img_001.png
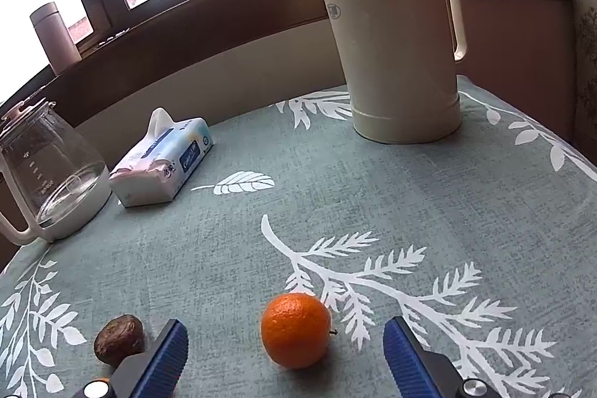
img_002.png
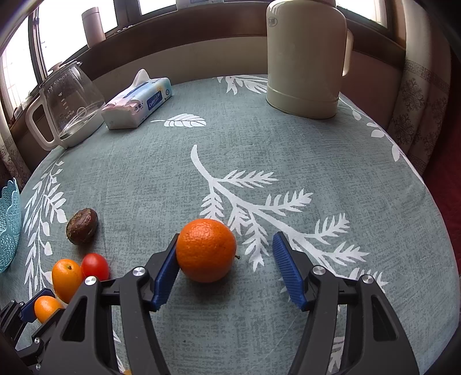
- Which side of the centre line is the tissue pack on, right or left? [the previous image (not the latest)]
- Left.
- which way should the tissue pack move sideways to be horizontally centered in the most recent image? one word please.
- Right.
